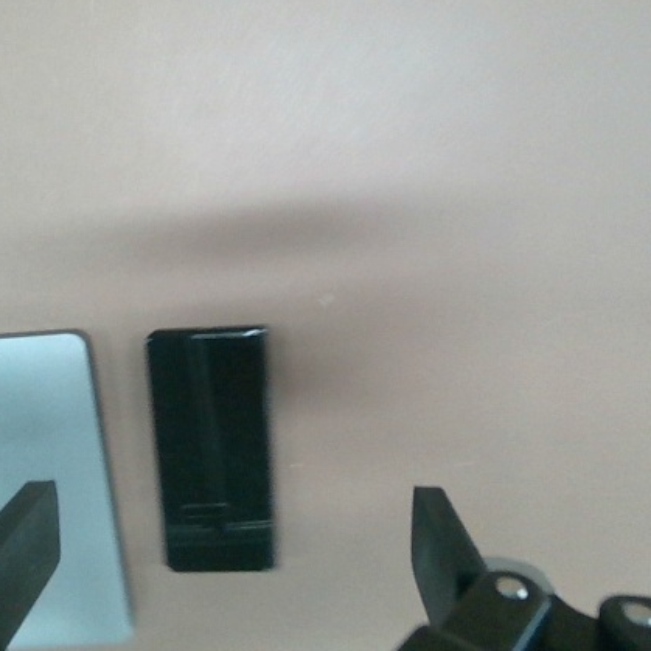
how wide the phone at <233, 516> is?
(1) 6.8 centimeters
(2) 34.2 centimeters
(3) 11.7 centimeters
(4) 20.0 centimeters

1

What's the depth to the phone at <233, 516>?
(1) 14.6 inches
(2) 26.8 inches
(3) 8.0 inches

1

